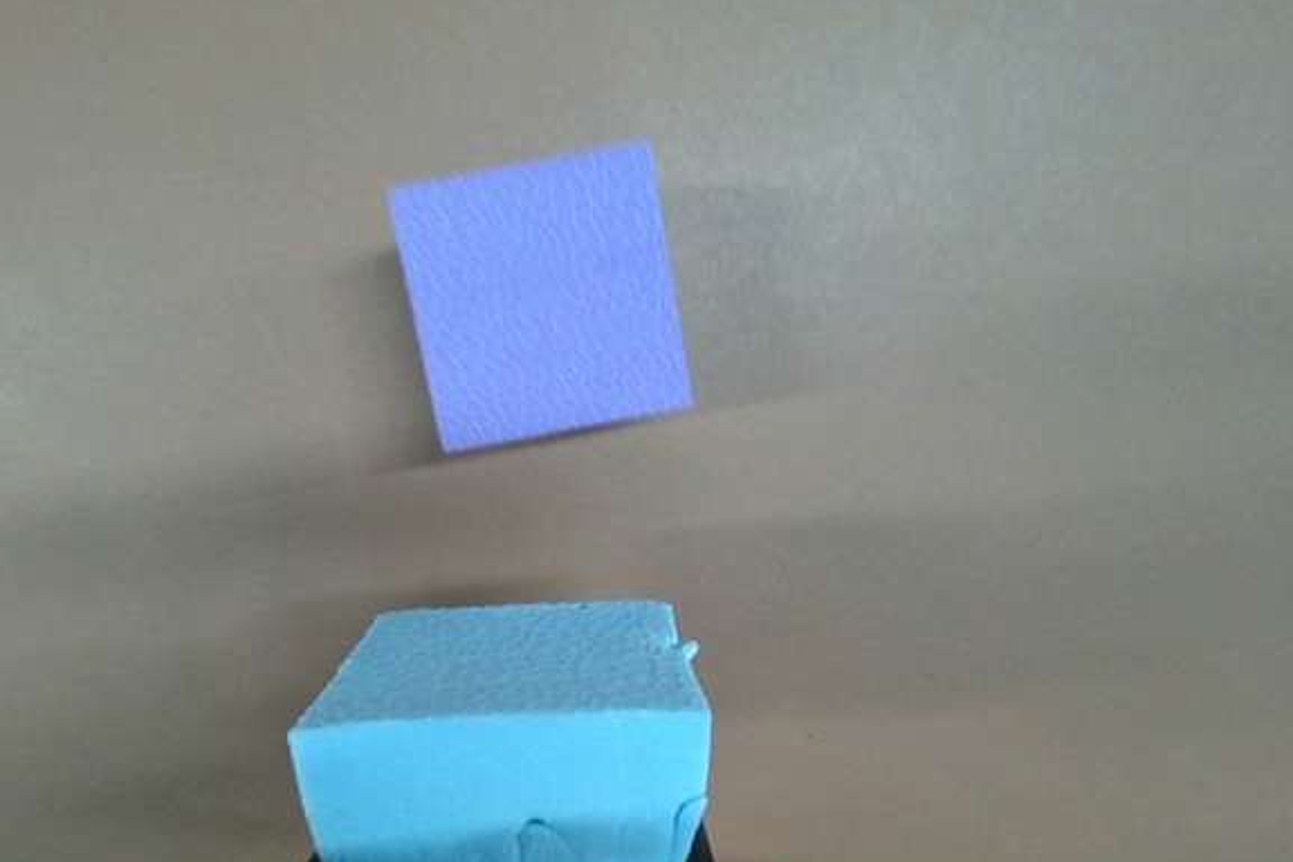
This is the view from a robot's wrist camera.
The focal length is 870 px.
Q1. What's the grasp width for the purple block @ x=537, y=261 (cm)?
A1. Around 5.8 centimetres.

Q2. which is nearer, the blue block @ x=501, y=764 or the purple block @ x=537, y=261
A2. The blue block.

